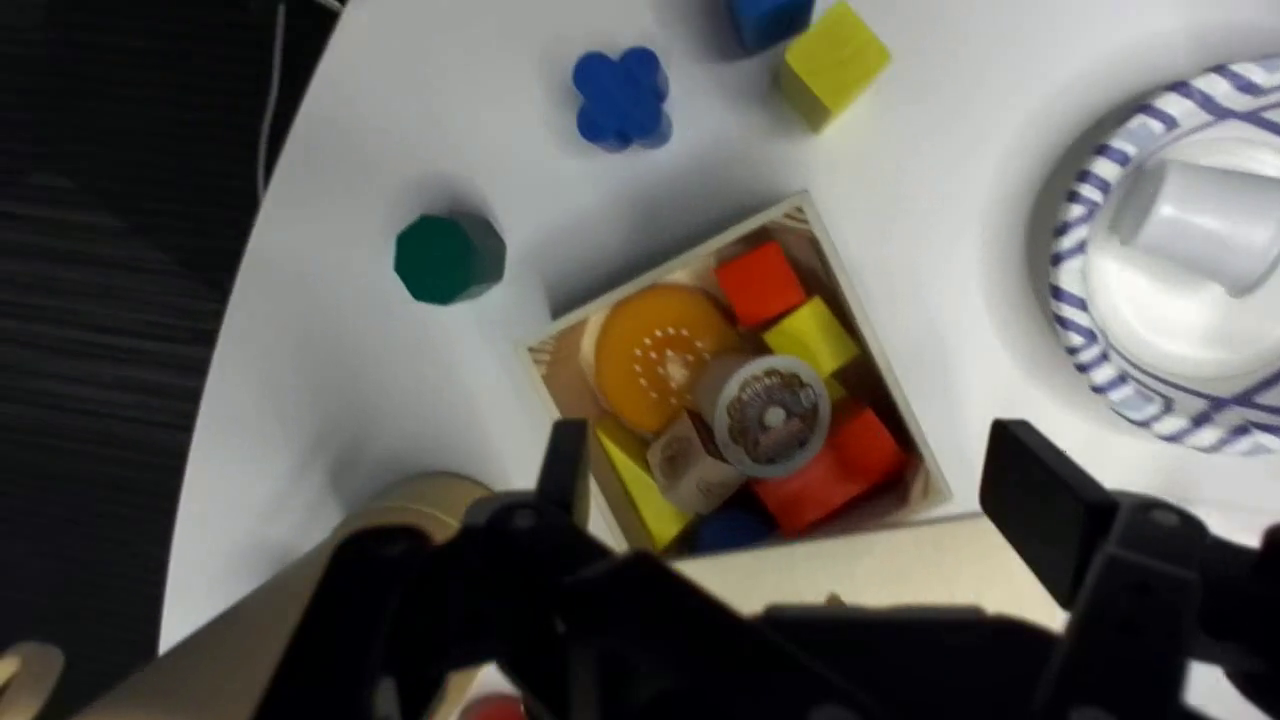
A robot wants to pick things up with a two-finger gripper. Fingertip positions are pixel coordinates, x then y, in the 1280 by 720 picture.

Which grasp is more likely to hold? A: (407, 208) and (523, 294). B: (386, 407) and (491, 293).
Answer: A

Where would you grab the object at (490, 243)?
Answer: [[454, 194], [468, 322]]

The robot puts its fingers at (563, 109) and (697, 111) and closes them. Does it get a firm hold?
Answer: Yes

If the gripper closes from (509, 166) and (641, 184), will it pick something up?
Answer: No

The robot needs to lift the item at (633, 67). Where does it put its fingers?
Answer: [[567, 112], [692, 102]]

